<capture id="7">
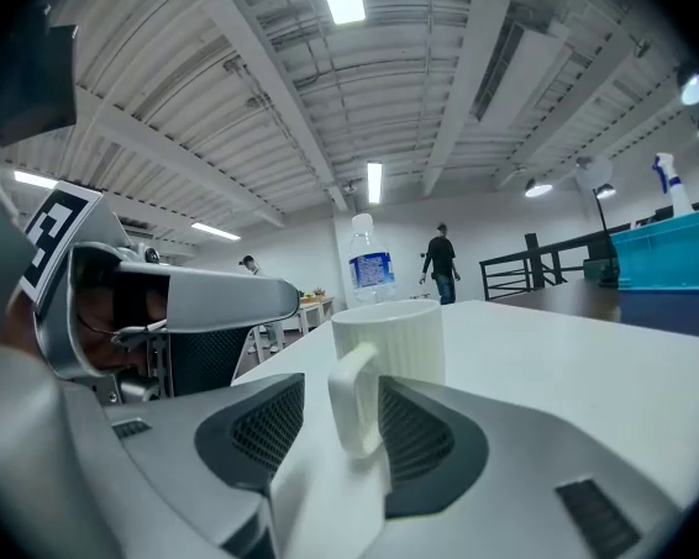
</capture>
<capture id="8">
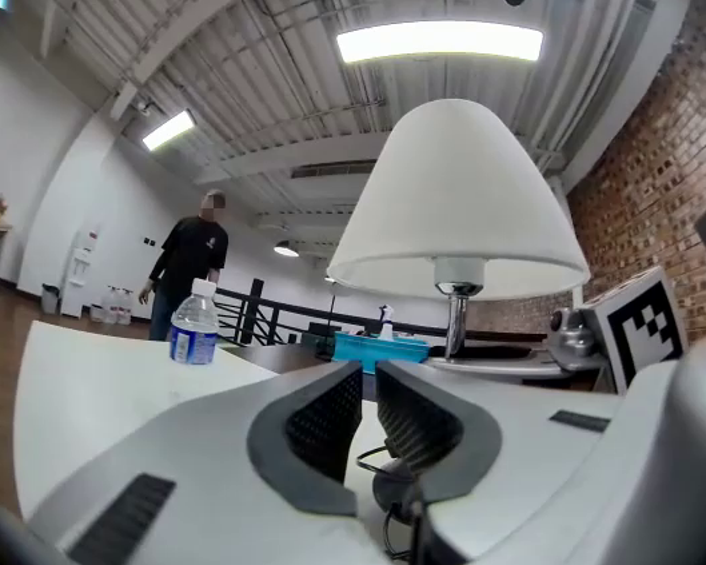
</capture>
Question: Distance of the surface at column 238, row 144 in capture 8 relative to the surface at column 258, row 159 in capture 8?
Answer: Around 40 cm

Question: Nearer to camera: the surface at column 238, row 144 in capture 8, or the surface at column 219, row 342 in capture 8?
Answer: The surface at column 238, row 144 in capture 8

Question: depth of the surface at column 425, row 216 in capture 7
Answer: Around 375 cm

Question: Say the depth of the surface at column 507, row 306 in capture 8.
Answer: Around 316 cm

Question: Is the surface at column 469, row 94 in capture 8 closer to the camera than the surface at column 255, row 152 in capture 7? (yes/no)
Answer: Yes

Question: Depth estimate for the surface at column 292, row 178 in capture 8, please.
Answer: Around 259 cm

